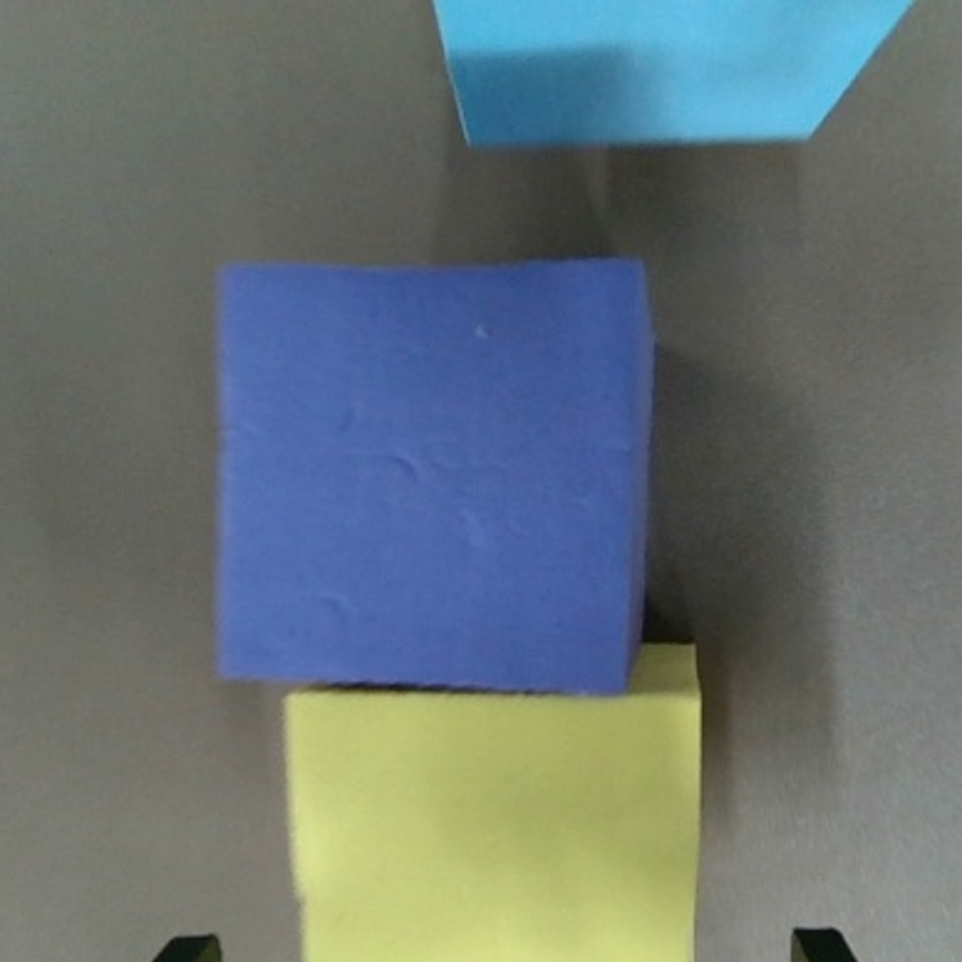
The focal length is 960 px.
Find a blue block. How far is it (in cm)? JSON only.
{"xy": [653, 60], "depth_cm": 14.5}
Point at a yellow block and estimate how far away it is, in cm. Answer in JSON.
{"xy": [499, 891], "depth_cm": 13.6}
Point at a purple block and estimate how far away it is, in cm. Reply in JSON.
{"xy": [430, 472], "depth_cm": 12.6}
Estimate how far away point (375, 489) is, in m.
0.13
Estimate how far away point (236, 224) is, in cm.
19.4
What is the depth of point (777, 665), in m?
0.19
